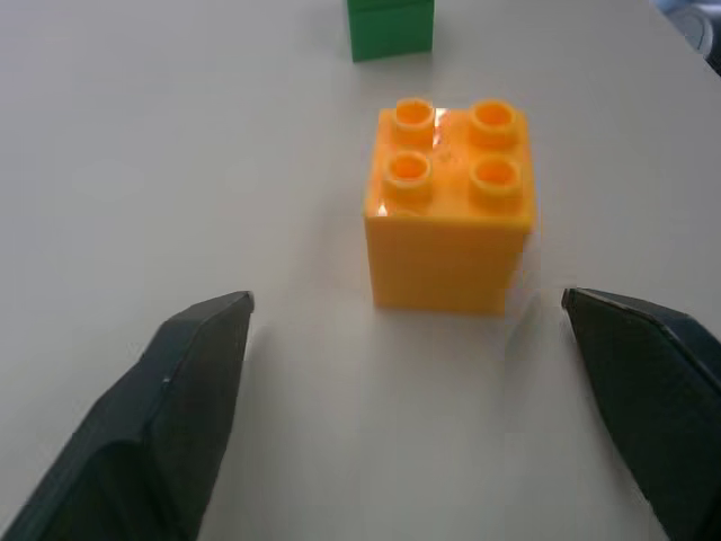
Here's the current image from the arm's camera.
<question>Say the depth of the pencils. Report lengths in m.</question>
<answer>No pencils in view, so I can't say.</answer>
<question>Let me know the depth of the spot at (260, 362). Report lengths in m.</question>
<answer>Along the camera's viewing axis, the spot at (260, 362) is 0.105 m out.</answer>
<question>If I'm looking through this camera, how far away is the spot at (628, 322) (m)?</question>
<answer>Along the camera's viewing axis, the spot at (628, 322) is 0.077 m out.</answer>
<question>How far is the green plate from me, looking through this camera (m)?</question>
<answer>This image doesn't seem to have a green plate in it.</answer>
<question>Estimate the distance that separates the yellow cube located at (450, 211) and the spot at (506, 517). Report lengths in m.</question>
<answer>A straight line from the yellow cube located at (450, 211) to the spot at (506, 517) would be 0.059 m long.</answer>
